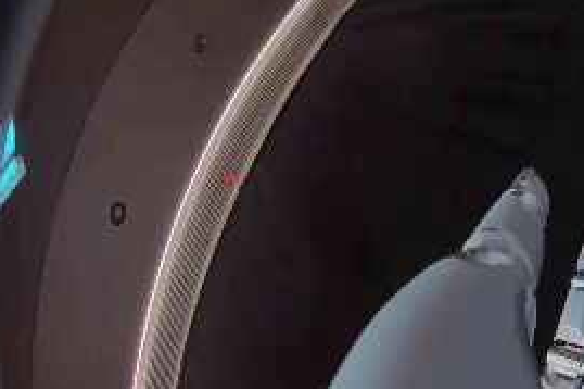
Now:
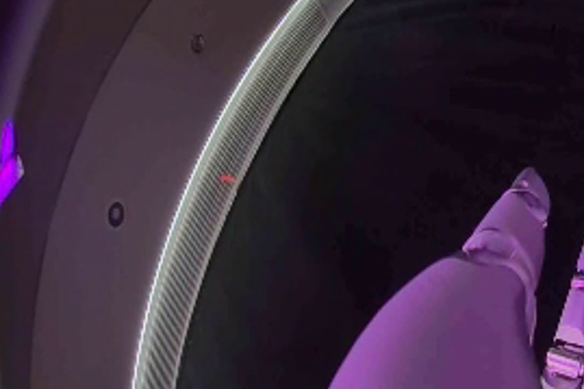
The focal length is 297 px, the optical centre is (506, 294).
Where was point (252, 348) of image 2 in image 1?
[253, 348]
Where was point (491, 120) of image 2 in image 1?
[492, 121]
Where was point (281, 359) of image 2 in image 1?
[281, 359]
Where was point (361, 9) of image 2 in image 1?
[363, 10]
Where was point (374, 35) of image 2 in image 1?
[375, 36]
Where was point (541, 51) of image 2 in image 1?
[542, 51]
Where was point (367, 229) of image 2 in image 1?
[368, 229]
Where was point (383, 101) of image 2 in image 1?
[383, 101]
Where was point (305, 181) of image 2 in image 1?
[305, 181]
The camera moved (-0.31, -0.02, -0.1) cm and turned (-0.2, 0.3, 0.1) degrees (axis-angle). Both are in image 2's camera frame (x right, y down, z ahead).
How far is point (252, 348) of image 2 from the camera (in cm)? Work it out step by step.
Same point in image 1: (253, 348)
Lens distortion: too large to triangulate
Depth ≈ 64.3 cm
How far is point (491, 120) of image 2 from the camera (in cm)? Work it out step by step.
Same point in image 1: (492, 121)
Lens distortion: too large to triangulate
Depth ≈ 70.6 cm
